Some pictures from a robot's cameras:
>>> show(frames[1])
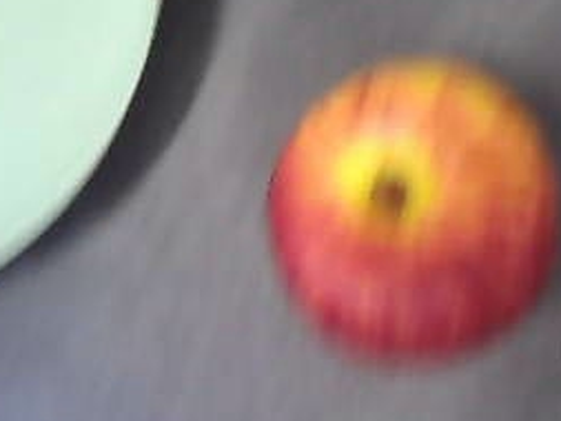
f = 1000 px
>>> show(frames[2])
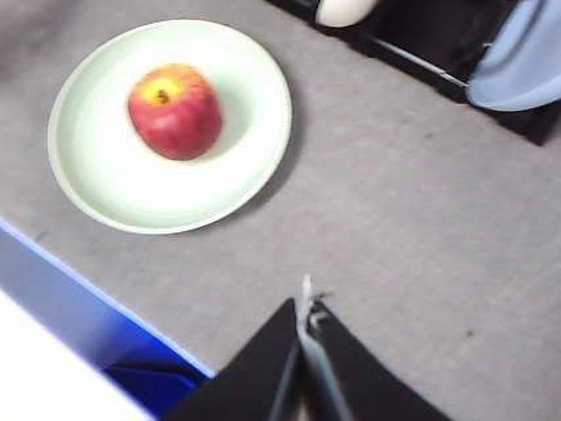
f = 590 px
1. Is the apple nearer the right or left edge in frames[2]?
left
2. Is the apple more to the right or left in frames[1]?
right
